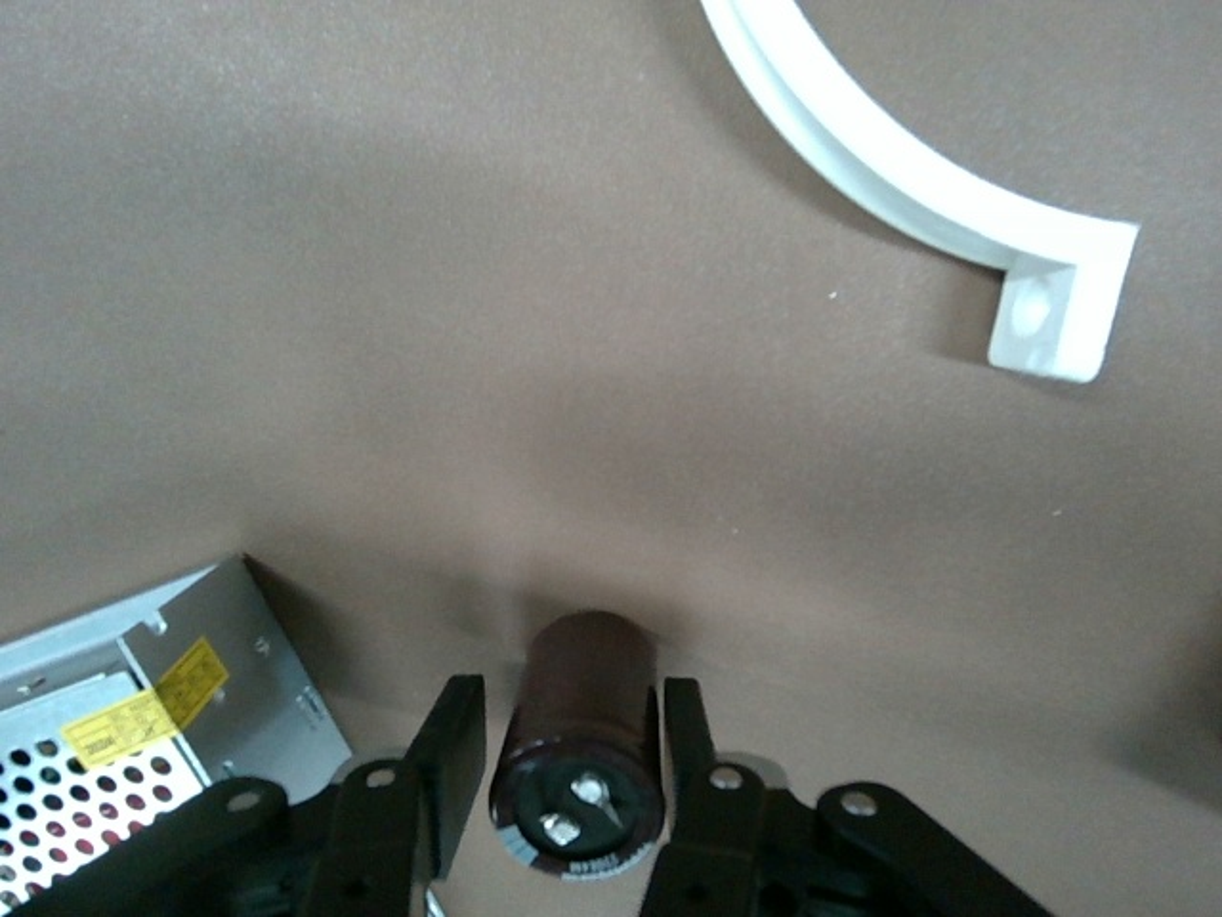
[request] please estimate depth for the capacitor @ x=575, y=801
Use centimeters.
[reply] Approximately 12.4 centimeters
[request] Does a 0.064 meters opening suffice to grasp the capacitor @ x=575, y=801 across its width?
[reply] Yes
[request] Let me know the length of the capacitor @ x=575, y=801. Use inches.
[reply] Approximately 2.0 inches
